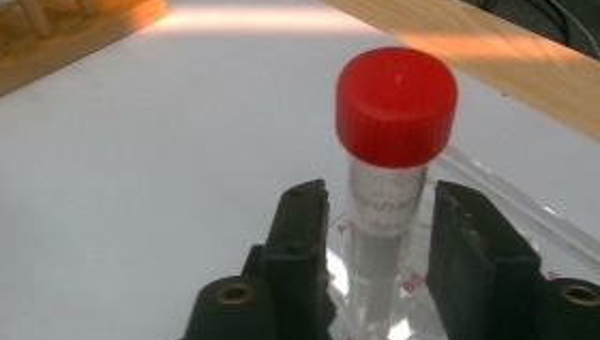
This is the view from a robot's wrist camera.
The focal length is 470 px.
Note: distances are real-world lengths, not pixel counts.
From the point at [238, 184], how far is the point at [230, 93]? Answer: Straight-line distance, the point at [238, 184] to the point at [230, 93]: 2.7in.
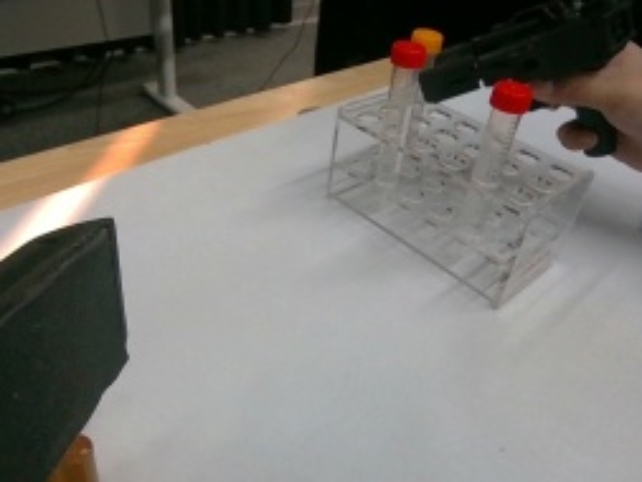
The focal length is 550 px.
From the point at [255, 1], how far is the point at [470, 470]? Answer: Straight-line distance, the point at [255, 1] to the point at [470, 470]: 101.0in.
